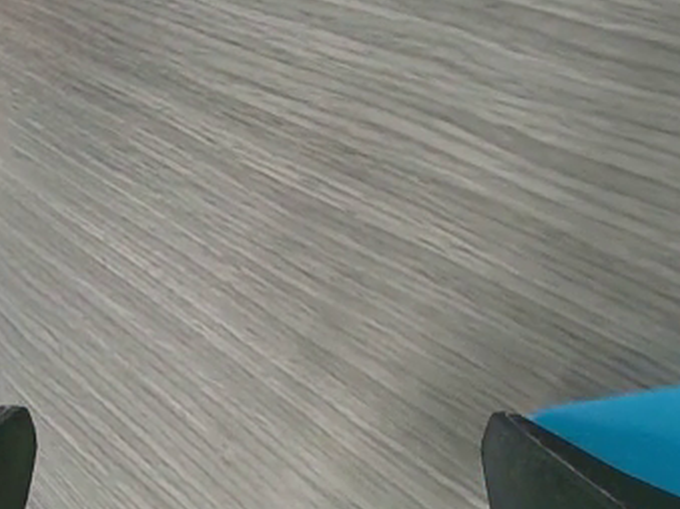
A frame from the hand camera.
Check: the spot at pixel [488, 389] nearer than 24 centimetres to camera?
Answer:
yes
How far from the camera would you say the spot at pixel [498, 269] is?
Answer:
The spot at pixel [498, 269] sits about 17.7 centimetres away.
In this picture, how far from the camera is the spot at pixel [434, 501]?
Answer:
17.8 centimetres from the camera.
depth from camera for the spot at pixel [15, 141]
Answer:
Estimated at 30.1 centimetres.
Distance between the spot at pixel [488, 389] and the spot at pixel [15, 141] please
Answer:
It's about 21.6 centimetres.
